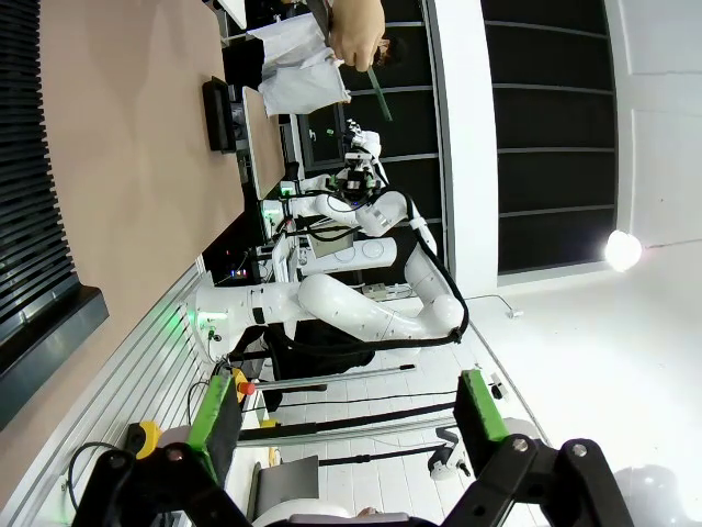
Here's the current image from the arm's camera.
Depth comparison of point (438, 471) and point (448, 146): the farther is point (448, 146).
In camera coordinates, point (387, 486) has a depth of 9 ft.
As far as I can tell, point (679, 401) is 9 ft from the camera.
Point (516, 82) sits 15 ft from the camera.
The depth of point (519, 209) is 17 ft.
As far as I can tell, point (461, 123) is 15 ft from the camera.
